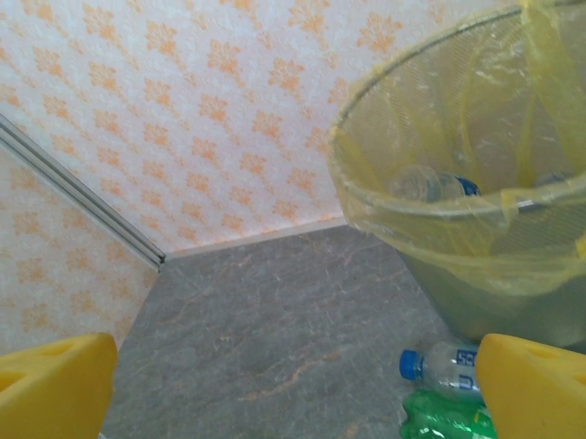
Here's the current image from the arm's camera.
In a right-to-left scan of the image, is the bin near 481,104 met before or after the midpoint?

before

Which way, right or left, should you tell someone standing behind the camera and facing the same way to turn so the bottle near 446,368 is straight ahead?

right

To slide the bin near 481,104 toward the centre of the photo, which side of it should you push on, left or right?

right

